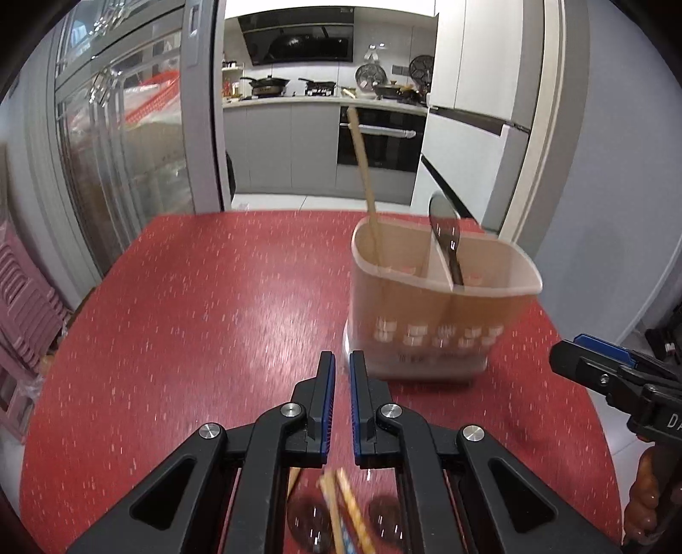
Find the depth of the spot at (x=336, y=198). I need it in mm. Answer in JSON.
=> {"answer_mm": 1940}
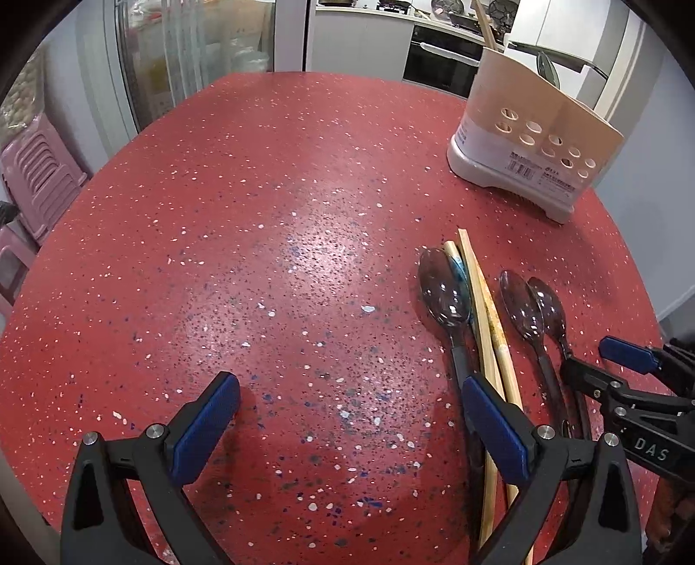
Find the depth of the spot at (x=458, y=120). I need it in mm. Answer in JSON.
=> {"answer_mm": 285}
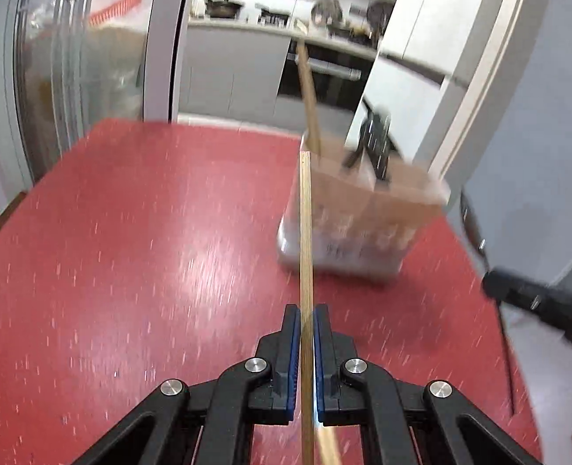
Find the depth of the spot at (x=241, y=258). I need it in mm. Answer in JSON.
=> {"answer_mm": 299}
